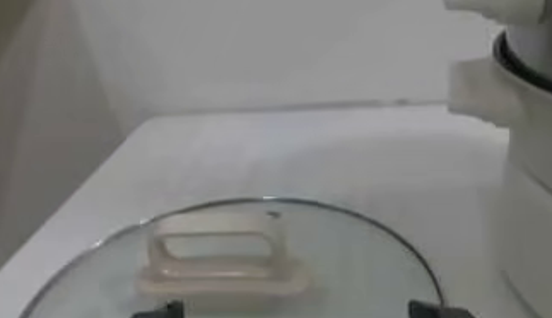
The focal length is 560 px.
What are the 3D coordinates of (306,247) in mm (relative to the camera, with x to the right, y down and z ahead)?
(23, 67, 426)

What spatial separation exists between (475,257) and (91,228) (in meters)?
0.321

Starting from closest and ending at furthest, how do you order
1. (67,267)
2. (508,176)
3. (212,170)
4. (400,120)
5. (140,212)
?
(508,176), (67,267), (140,212), (212,170), (400,120)

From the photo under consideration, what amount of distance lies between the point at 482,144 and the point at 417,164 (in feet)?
0.251

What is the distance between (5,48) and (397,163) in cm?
53.0

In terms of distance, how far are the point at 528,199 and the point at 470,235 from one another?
116mm

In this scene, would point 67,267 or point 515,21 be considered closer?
point 515,21

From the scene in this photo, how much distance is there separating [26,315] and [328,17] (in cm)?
45.4

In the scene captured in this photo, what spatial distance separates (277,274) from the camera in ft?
1.143

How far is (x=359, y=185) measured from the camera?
0.515m

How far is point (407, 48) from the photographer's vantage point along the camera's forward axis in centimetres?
66.3

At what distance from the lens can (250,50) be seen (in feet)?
2.272

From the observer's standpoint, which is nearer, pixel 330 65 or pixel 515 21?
pixel 515 21

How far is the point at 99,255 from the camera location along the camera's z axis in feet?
1.465

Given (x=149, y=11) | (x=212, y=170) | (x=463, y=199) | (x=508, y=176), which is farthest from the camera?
(x=149, y=11)

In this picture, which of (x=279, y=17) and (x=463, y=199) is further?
(x=279, y=17)

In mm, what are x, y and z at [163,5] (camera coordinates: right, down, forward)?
(-137, -185, 685)

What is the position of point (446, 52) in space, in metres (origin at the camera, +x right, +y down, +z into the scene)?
(0.198, -0.123, 0.658)

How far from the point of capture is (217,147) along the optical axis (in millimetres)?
624

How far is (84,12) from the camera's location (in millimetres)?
701

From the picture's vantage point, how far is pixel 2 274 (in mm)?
444

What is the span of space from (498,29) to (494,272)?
35.5cm

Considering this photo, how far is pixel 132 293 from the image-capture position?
397mm
